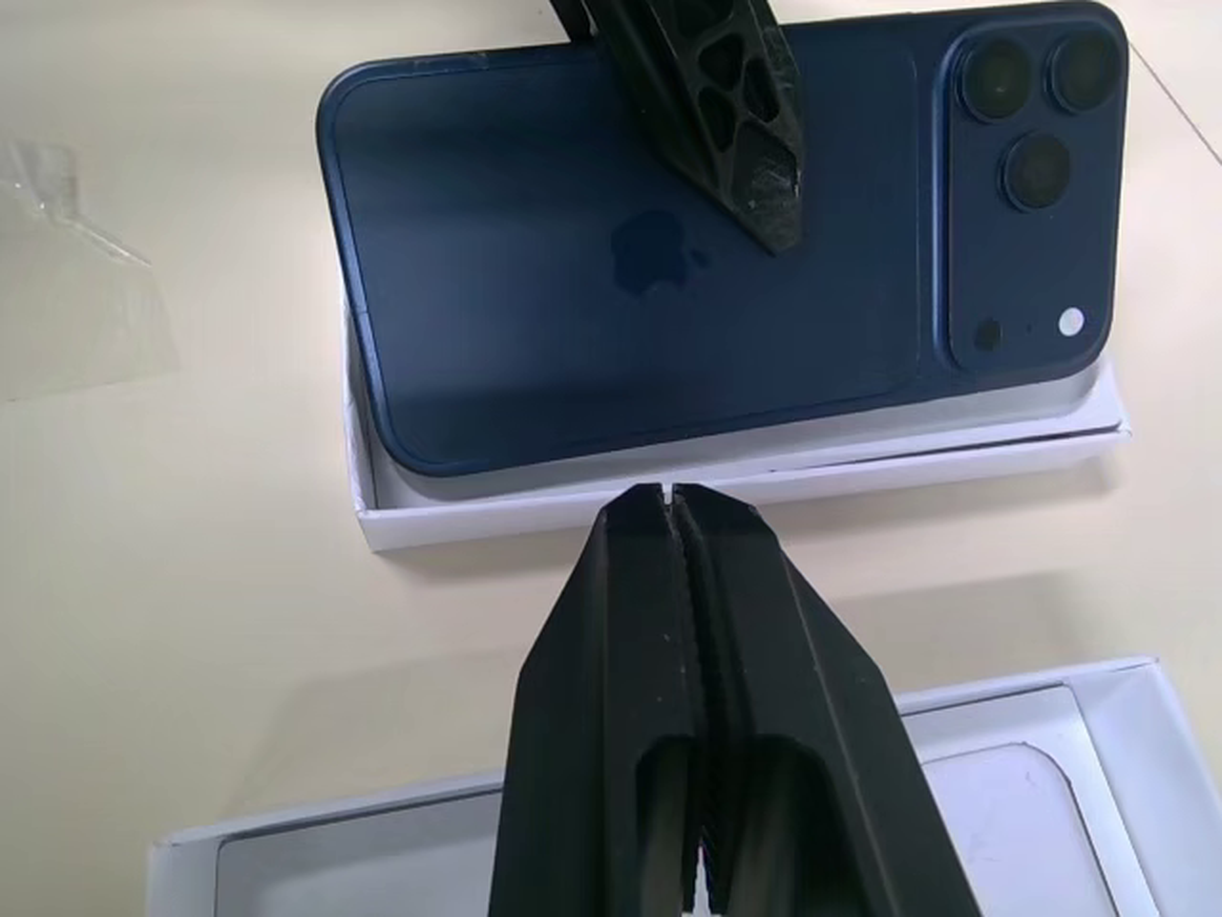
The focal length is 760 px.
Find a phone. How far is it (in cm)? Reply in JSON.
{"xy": [558, 304], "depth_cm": 13.6}
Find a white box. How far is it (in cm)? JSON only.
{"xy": [1066, 774], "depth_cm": 14.8}
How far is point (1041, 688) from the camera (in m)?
0.154
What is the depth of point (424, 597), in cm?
15.0
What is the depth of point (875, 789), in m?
0.057
